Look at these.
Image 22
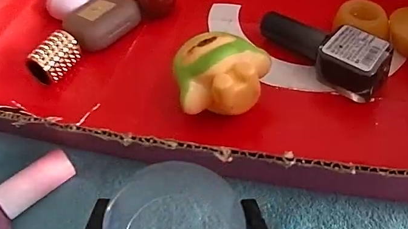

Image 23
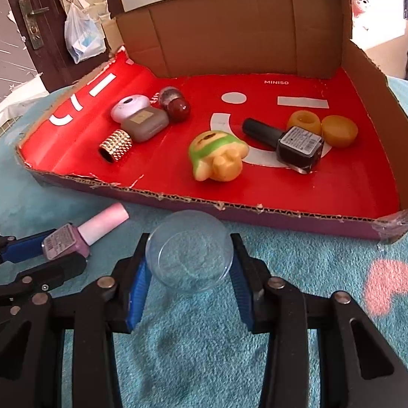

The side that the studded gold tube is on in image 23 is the left.
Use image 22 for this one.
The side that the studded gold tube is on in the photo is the left.
